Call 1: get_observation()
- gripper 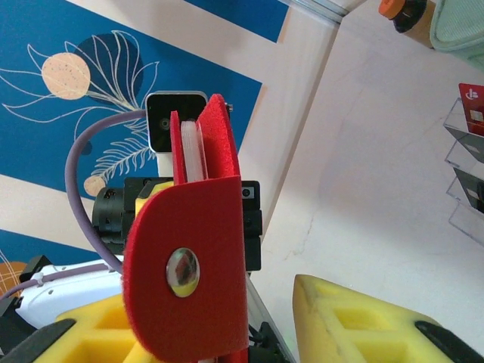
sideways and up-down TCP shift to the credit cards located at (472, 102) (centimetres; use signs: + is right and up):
(16.8, 2.7)
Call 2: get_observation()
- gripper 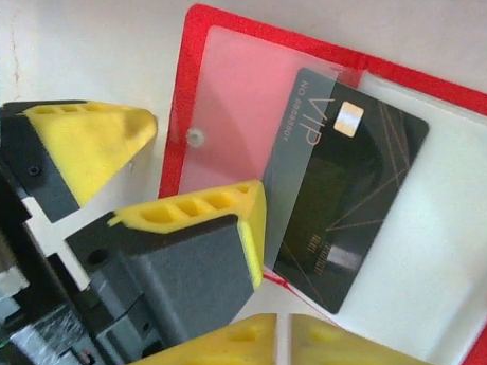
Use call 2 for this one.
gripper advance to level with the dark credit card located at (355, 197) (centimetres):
7.2
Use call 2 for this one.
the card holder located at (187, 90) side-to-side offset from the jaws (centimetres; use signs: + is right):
-4.6
